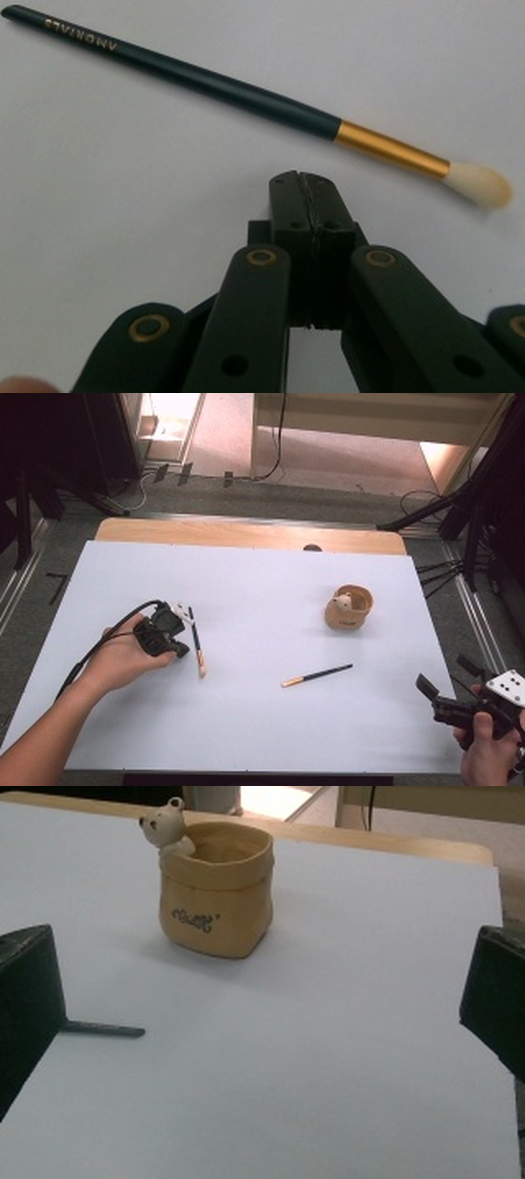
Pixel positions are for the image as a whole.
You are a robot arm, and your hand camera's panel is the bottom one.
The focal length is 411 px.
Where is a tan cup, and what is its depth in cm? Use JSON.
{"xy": [219, 897], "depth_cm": 26.7}
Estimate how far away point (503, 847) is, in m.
2.003
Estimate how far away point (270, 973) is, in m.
0.285
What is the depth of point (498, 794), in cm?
133.9
